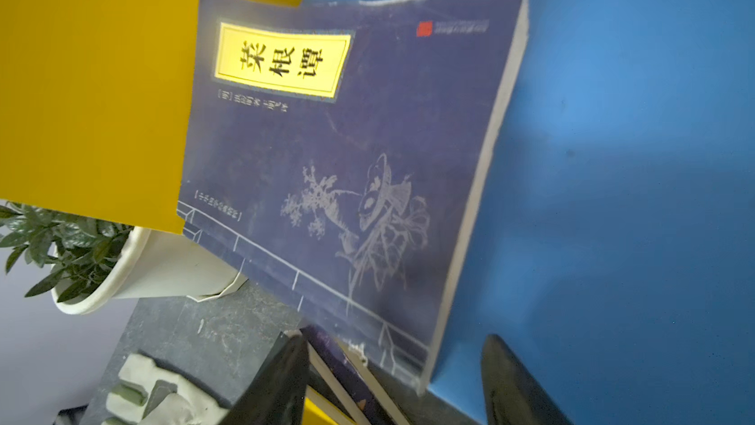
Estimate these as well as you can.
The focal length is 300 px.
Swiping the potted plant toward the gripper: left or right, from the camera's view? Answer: Right.
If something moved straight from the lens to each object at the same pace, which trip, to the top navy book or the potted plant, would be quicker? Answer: The top navy book.
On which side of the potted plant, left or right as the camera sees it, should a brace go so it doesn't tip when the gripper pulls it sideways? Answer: Right.
